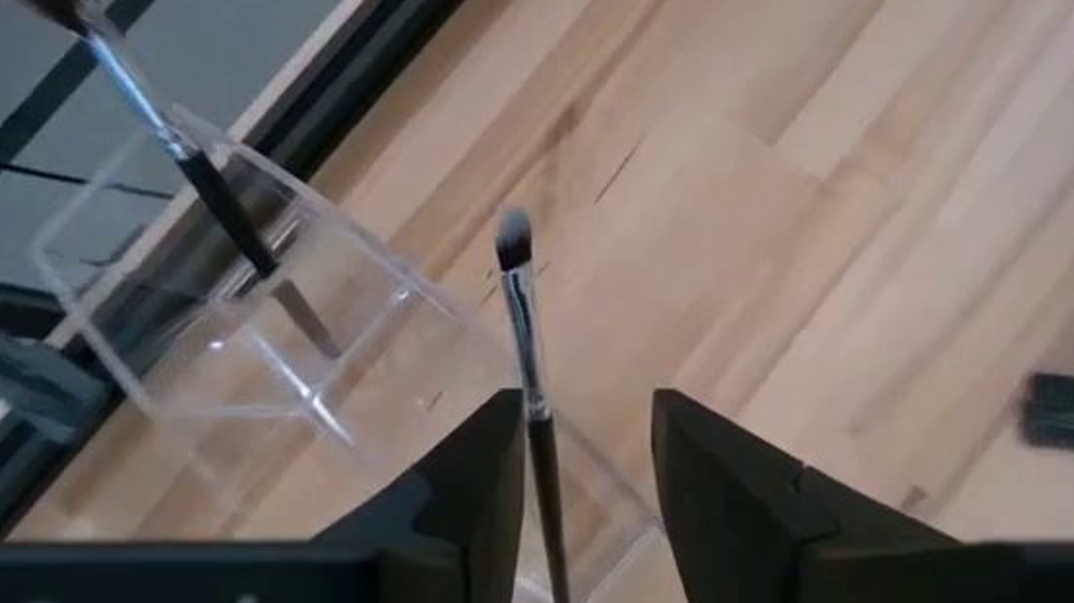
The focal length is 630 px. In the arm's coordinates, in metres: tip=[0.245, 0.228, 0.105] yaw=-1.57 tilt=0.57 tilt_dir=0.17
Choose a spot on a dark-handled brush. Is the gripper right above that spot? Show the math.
Dark-handled brush: pixel (1069, 421)
Where the gripper would land: (599, 433)
Error right in the picture ≈ 0.155 m
Error up in the picture ≈ 0.004 m
Picture right, in the arm's axes = (cos(yaw), sin(yaw)) = (cos(-1.57), sin(-1.57)) = (0.001, -1.000)
Picture up, in the arm's axes = (-sin(yaw), cos(yaw)) = (1.000, 0.001)
Move = error right * picture right + error up * picture up = 0.155 * (0.001, -1.000) + 0.004 * (1.000, 0.001) = (0.004, -0.155) m
New position = tip + move = (0.245, 0.228) + (0.004, -0.155) = (0.249, 0.073) m
Distance to move = sqrt(0.004^2 + (-0.155)^2) = 0.155 m
Lined up (within 0.02 m)? 0.155 >= 0.02, so no
